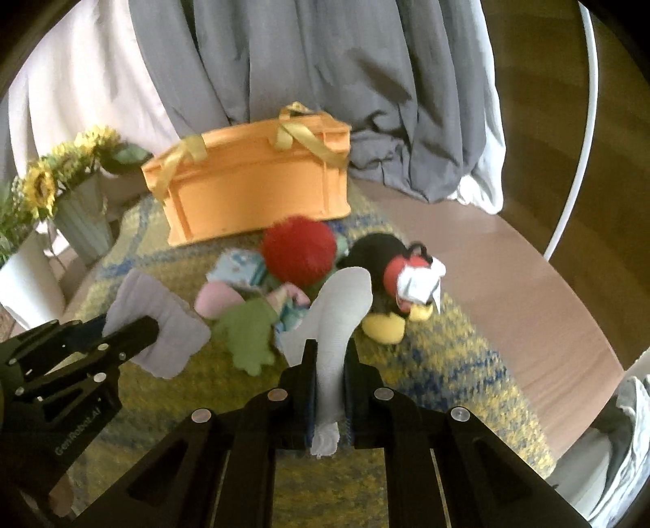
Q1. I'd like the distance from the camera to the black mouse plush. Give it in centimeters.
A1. 20.1 cm

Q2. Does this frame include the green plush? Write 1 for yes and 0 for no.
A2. 1

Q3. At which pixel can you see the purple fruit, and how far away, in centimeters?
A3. Not found

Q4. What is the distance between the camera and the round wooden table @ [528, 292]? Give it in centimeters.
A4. 25.5 cm

